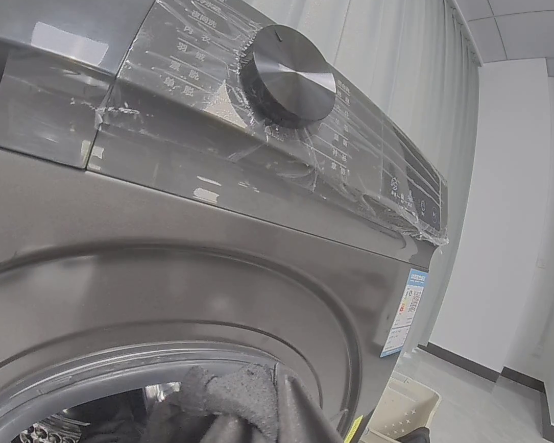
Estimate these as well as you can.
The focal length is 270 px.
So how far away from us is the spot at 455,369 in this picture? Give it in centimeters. 176.0 cm
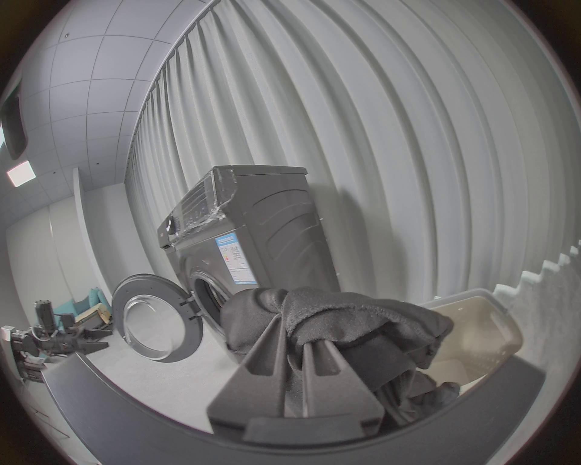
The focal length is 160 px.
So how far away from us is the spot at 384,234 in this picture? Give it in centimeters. 66.8 cm
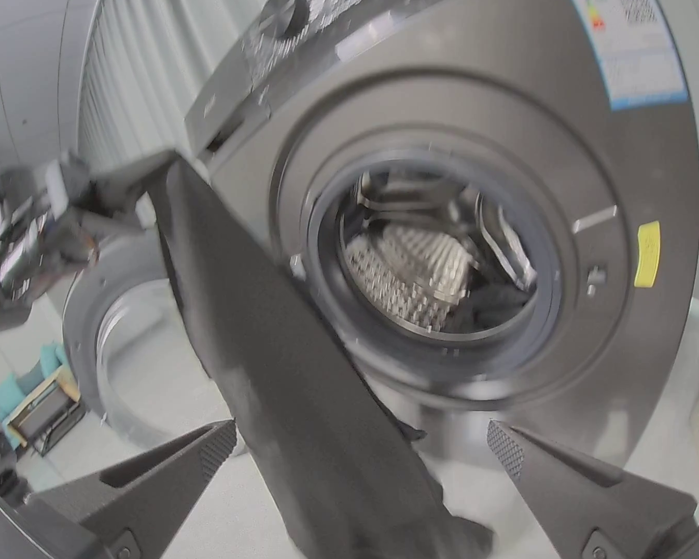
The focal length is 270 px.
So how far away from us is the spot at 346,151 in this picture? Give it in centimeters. 27.7 cm
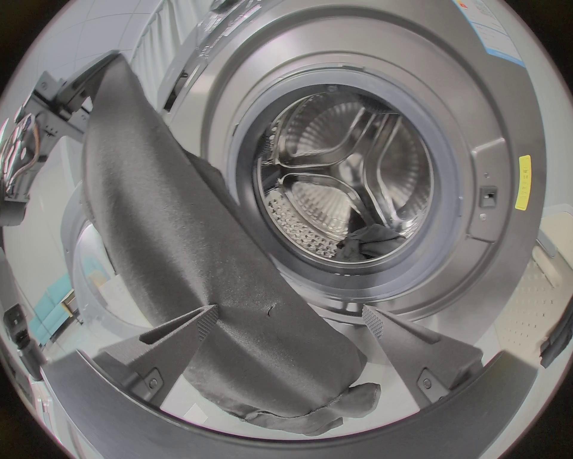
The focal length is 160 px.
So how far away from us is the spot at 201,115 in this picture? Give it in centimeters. 19.6 cm
